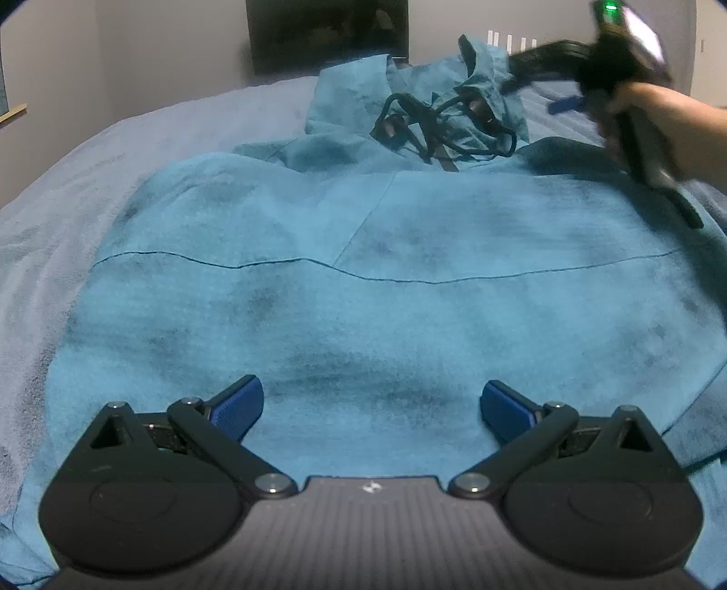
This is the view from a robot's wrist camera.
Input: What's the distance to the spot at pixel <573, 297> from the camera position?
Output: 7.4 in.
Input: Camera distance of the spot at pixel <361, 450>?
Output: 5.3 in.
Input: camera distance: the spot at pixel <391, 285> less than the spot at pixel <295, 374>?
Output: No.
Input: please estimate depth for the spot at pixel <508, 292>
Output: 7.7 in.
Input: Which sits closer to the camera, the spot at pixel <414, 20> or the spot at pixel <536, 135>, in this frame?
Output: The spot at pixel <536, 135>.
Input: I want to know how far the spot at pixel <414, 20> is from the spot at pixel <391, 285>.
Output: 72.9 in.
